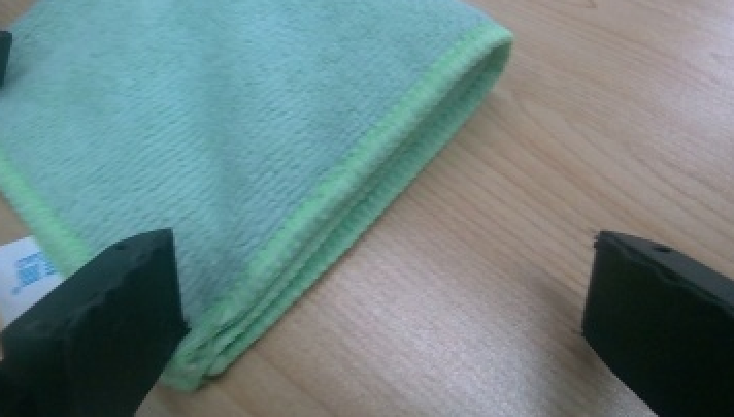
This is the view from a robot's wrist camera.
Find the real distance, not the image one, between the point at (495, 244) and the point at (21, 205). A rough figure will do.
Roughly 11 centimeters in a straight line.
How far apart, point to point, are the point at (93, 215) and the point at (392, 44)? A rough figure will do.
About 8 centimeters.
How distant is the point at (17, 300) from the point at (413, 116)? A rough figure will do.
Around 10 centimeters, point to point.
What's the distance to the point at (413, 116) from the camera position? A rough figure will do.
That's 11 centimeters.
How far does the point at (17, 300) lie from the point of view of this shot? A rough figure will do.
Close to 10 centimeters.
